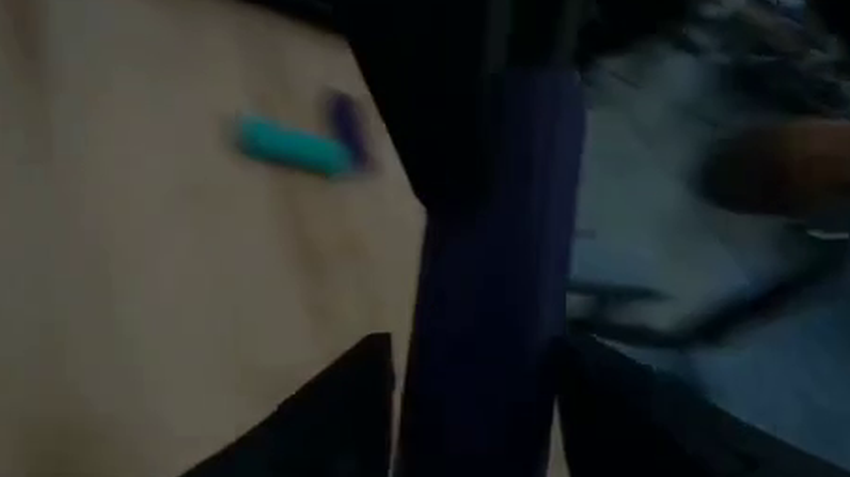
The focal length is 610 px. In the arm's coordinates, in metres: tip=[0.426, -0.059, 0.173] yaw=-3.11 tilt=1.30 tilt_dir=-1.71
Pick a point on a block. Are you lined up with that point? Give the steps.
Block: pixel (489, 297)
Going straight down, the gripper lands at: (476, 363)
Offset right in the image ≈ -0.006 m (as if seen from straight overhead; perspective puts the point's pixel right of the landing spot)
Offset up in the image ≈ 0.002 m
Image right, in the arm's axes = (cos(yaw), sin(yaw)) = (cos(-3.11), sin(-3.11)) = (-1.000, -0.032)
Image up, in the arm's axes = (-sin(yaw), cos(yaw)) = (0.032, -1.000)
Move = offset right × image right + offset up × image up = -0.006 × (-1.000, -0.032) + 0.002 × (0.032, -1.000) = (0.006, -0.002) m
Goal = tip + move = (0.426, -0.059) + (0.006, -0.002) = (0.432, -0.061) m
Distance to move = √(0.006² + (-0.002)²) = 0.006 m
Lined up (within 0.02 m)? 0.006 < 0.02, so yes
